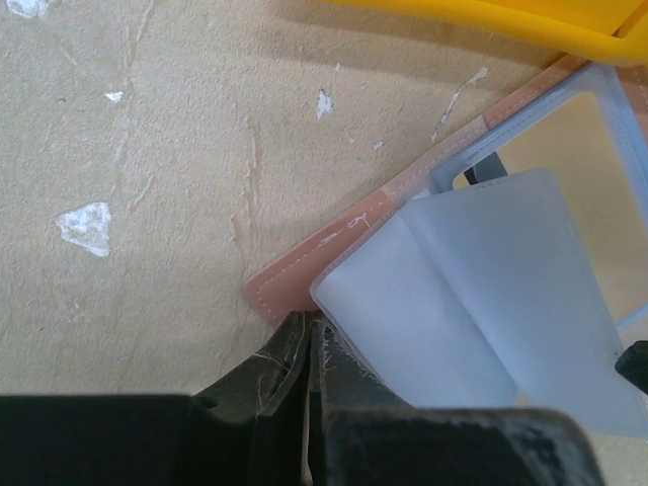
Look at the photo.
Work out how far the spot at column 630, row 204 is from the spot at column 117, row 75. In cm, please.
18.4
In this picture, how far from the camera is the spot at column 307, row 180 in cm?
14.6
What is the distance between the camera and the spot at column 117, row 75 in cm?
13.1
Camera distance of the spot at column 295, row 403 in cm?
7.8
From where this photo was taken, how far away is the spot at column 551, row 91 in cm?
15.1
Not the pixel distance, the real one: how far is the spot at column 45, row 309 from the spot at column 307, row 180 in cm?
9.5
